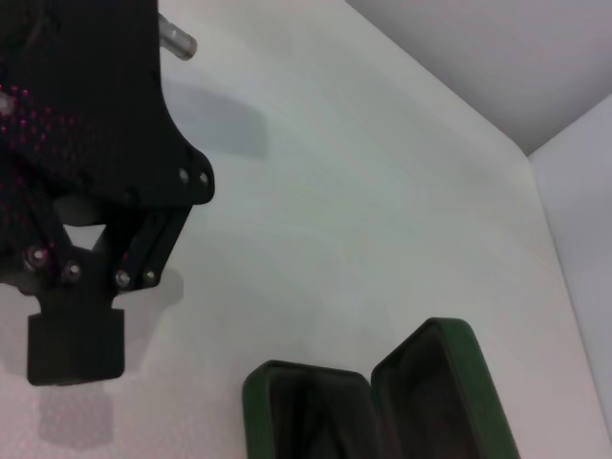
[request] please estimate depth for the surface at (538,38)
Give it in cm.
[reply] Approximately 56.5 centimetres
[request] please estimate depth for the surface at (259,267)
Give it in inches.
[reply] Approximately 12.3 inches
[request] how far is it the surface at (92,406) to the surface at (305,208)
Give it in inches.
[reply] Approximately 7.4 inches
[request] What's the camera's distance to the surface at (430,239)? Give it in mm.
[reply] Approximately 457 millimetres
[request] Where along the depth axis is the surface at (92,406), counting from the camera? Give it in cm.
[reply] Approximately 21.6 centimetres
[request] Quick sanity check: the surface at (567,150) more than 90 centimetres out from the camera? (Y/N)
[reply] N
